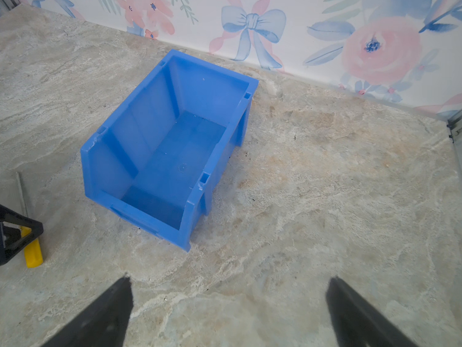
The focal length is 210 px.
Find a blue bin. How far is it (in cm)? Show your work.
Location: (117, 165)
Edges: (125, 219), (204, 61)
Apparent size = √((204 - 125)² + (219 - 61)²) = 177 px
Actual size ≈ 24.6 cm
Distance = focal length × actual size / apparent size = 210 × 24.6 / 177 = 29.2 cm
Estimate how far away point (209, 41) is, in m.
0.521
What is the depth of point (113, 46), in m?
0.507
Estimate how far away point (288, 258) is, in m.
0.308
